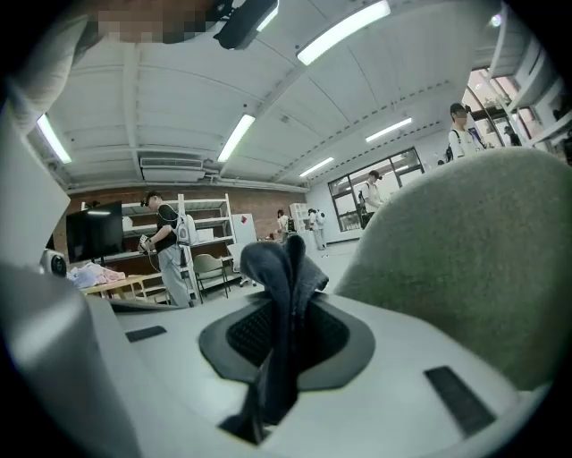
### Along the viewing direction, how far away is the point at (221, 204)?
312.1 centimetres, roughly.

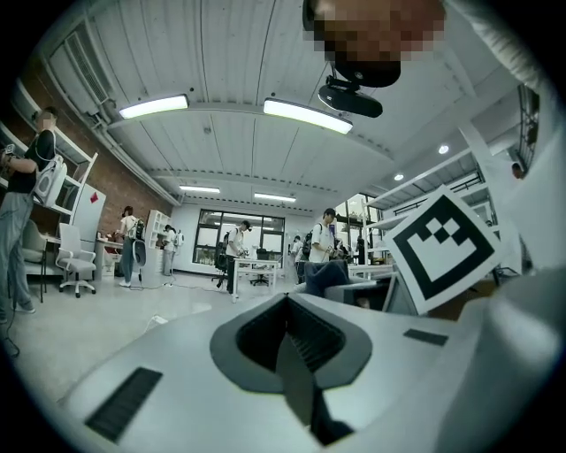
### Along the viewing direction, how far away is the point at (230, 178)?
334.6 centimetres, roughly.

